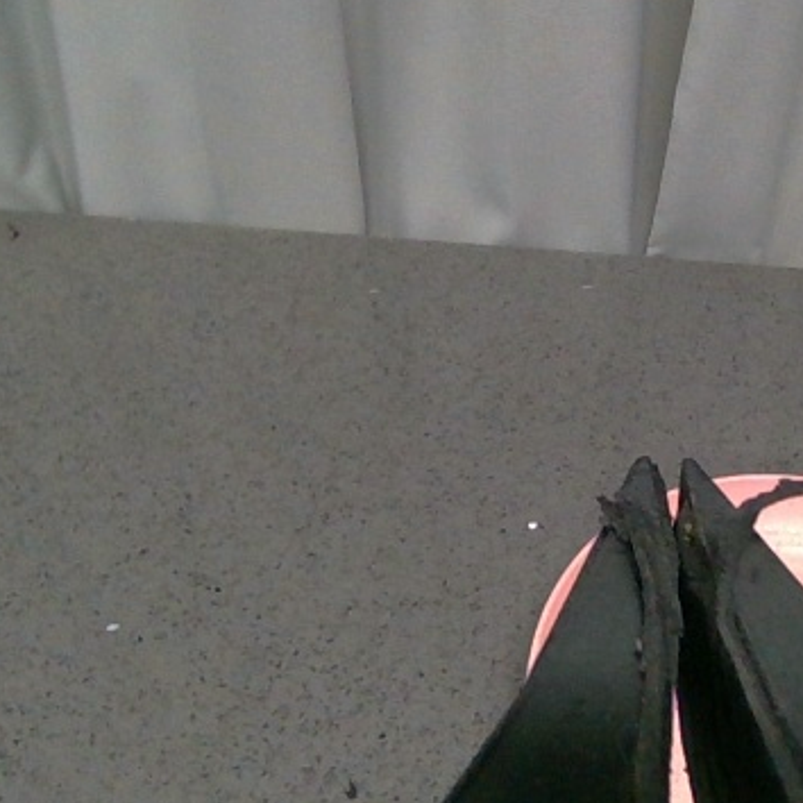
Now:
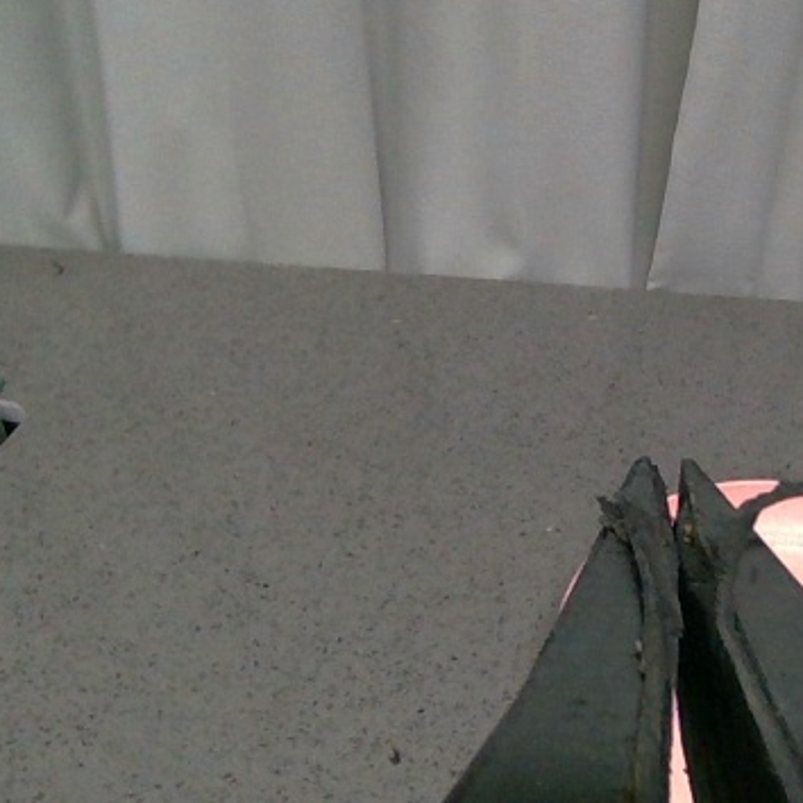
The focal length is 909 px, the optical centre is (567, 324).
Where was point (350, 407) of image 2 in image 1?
[320, 386]
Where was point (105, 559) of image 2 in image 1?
[43, 558]
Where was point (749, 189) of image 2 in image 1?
[759, 147]
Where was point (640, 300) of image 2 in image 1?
[639, 268]
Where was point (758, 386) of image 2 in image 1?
[765, 364]
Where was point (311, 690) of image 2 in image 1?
[261, 712]
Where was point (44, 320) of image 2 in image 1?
out of view
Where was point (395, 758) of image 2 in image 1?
[351, 792]
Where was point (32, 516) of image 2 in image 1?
out of view
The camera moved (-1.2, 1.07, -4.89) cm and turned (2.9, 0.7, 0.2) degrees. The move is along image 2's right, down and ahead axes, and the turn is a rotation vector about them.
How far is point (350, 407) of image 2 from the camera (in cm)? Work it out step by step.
Match in image 1: (320, 386)
Lens distortion: small
With the camera's turn undone = (320, 386) rotated by (-2.9, -0.7, -0.2) degrees = (307, 434)
Parallax in x = 307 − 350 = -43 px
Pixels from centre = 307 − 567 = -260 px
Depth = (focal length × move right − pixels from centre × move ahead) ÷ parallax = (909 × (-1.2) − (-260) × (-4.89)) ÷ (-43) = (-1090.8 − 1271.4) ÷ (-43) = -2362.2 ÷ (-43) = 54.9 cm
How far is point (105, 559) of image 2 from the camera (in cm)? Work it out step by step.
Match in image 1: (43, 558)
Lens distortion: small
With the camera's turn undone = (43, 558) rotated by (-2.9, -0.7, -0.2) degrees = (21, 612)
Parallax in x = 21 − 105 = -84 px
Pixels from centre = 21 − 567 = -546 px
Depth = (focal length × move right − pixels from centre × move ahead) ÷ parallax = (909 × (-1.2) − (-546) × (-4.89)) ÷ (-84) = (-1090.8 − 2669.94) ÷ (-84) = -3760.74 ÷ (-84) = 44.8 cm
